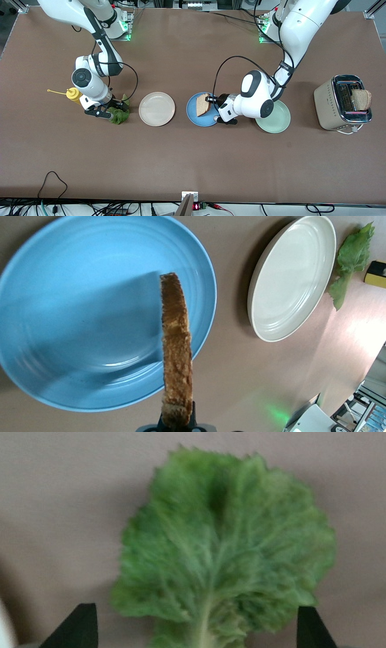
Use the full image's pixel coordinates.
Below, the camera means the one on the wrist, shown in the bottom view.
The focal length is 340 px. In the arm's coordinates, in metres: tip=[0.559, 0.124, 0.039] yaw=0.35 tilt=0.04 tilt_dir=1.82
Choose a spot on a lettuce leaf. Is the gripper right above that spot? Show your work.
Lettuce leaf: at (221, 547)
Going straight down, the gripper lands at: (202, 593)
Offset right in the picture ~ 0.011 m
Offset up in the picture ~ 0.026 m
Picture right, in the arm's axes = (cos(yaw), sin(yaw)) = (cos(0.35), sin(0.35)) = (0.939, 0.343)
Picture up, in the arm's axes = (-sin(yaw), cos(yaw)) = (-0.343, 0.939)
Move = offset right * picture right + offset up * picture up = 0.011 * (0.939, 0.343) + 0.026 * (-0.343, 0.939) = (0.001, 0.028) m
New position = tip + move = (0.559, 0.124) + (0.001, 0.028) = (0.560, 0.152) m
Length of the move = sqrt(0.001**2 + 0.028**2) = 0.028 m
Lined up (within 0.02 m)? 0.028 >= 0.02, so no
